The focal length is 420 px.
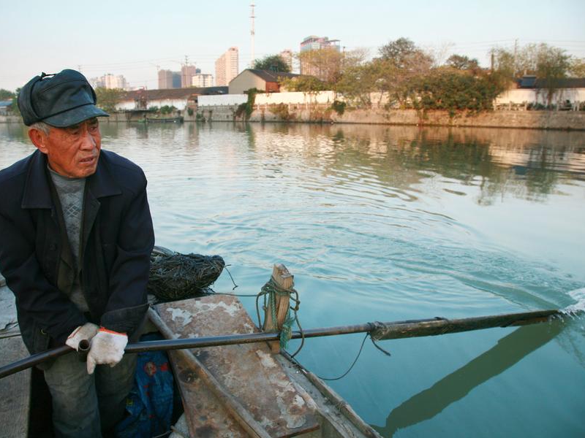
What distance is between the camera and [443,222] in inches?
344

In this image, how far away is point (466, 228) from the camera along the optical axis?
328 inches

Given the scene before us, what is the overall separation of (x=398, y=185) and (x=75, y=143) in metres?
11.3

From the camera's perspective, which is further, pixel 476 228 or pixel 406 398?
pixel 476 228

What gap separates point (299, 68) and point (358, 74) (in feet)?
81.3

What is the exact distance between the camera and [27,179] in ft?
6.91

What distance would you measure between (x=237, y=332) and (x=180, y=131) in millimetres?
37777

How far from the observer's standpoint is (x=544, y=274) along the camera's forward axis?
6.38 metres

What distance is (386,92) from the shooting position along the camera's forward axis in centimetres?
4777

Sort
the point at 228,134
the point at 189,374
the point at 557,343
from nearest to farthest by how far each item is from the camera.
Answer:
the point at 189,374
the point at 557,343
the point at 228,134

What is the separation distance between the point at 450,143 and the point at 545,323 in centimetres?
2220

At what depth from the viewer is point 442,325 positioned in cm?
336

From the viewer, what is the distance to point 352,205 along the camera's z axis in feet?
32.9

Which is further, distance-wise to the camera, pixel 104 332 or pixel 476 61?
pixel 476 61

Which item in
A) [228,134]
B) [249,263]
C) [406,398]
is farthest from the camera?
[228,134]

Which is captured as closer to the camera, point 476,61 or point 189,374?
point 189,374

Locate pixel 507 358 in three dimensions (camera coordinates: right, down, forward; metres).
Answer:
(2.27, 1.48, 4.49)

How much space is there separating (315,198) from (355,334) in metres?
6.24

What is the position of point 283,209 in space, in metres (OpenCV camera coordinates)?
(-0.22, -0.23, 9.69)

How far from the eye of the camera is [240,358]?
2.89 m

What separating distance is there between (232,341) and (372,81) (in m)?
49.2

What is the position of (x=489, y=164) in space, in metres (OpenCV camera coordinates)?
(7.79, -2.16, 16.74)

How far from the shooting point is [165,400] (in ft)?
9.50
